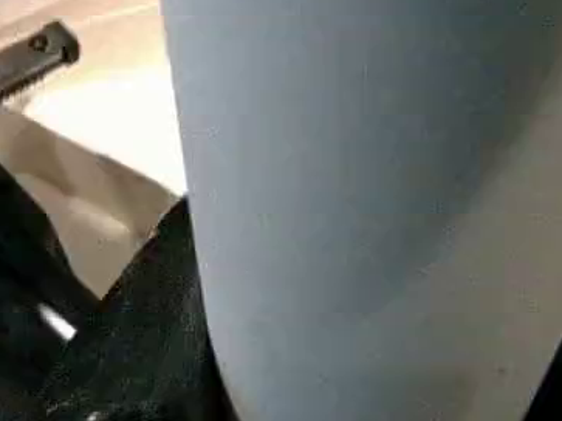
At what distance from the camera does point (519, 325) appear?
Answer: 6.2 centimeters
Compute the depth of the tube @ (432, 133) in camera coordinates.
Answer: 4.7 centimeters
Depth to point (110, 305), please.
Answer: 7.4 centimeters
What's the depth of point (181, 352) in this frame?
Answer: 6.9 centimeters
